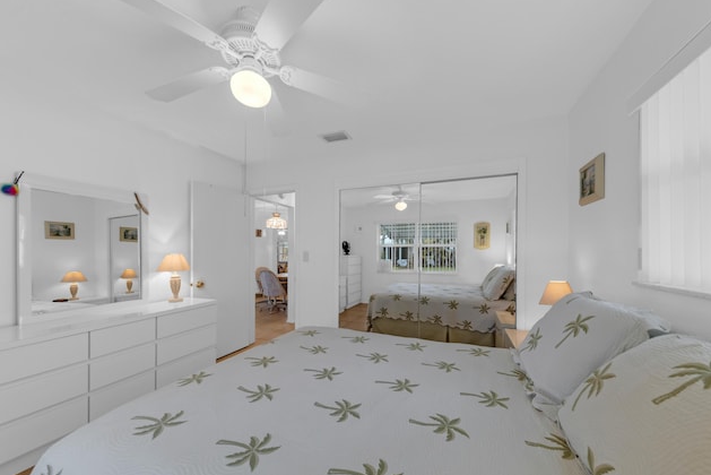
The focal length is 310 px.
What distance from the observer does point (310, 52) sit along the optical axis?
1.78m

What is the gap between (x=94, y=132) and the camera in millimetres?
2536

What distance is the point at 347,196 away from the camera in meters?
3.66

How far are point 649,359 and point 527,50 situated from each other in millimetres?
1732

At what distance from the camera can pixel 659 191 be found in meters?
1.37

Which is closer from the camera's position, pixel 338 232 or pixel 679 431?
pixel 679 431

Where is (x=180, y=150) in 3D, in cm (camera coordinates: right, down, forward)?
(-189, -93, 330)

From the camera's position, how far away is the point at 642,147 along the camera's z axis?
1.47 meters

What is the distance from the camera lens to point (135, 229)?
2.86m

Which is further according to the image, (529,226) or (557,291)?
(529,226)

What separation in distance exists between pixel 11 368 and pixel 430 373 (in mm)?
2308

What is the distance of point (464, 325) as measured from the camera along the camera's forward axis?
3.18 m

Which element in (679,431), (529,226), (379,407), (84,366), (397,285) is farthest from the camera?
(397,285)

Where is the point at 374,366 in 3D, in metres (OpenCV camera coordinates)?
(0.09, 0.65, 1.55)

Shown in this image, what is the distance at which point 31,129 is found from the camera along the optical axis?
2.18m

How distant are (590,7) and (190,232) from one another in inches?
145

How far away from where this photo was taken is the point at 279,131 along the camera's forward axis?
2143 mm

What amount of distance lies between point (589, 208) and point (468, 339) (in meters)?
1.68

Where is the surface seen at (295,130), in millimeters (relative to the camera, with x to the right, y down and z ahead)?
(-589, -1043, 3011)

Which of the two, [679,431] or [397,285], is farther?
[397,285]

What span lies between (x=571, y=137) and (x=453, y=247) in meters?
1.38

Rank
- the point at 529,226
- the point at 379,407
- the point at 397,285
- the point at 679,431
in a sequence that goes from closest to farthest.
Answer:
the point at 679,431 → the point at 379,407 → the point at 529,226 → the point at 397,285

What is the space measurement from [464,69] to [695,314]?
1695 millimetres
